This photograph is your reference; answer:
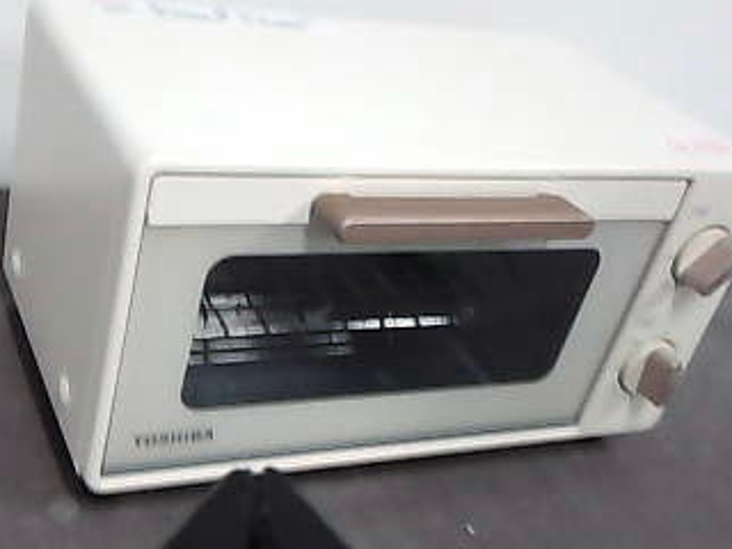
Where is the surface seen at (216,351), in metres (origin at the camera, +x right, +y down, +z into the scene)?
(-0.069, 0.036, 0.475)

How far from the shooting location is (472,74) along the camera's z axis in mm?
602

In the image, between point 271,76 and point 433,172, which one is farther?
point 271,76

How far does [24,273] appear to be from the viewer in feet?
1.898

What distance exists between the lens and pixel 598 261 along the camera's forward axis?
1.826 feet

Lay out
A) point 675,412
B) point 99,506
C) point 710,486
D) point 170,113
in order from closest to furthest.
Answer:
point 170,113 < point 99,506 < point 710,486 < point 675,412

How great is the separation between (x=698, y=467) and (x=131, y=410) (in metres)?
0.392

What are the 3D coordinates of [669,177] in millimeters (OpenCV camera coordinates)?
(150, -48, 542)

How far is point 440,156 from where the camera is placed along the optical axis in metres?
0.476

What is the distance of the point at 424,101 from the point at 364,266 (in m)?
0.103

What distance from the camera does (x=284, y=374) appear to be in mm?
505

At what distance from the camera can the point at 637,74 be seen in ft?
3.441

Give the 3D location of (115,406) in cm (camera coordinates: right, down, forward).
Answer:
(-11.5, 6.0, 46.6)

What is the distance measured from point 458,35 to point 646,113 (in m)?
0.130

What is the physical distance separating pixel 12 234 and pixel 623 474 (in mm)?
400

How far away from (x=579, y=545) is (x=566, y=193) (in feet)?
0.672

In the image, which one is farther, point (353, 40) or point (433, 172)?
point (353, 40)

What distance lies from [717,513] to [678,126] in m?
0.234

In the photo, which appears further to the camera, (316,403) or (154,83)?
(316,403)

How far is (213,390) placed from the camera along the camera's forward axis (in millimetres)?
489

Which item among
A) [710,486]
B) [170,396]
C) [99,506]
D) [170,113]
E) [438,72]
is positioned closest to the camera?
[170,113]

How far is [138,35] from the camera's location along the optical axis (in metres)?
0.523

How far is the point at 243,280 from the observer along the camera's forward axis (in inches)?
18.07
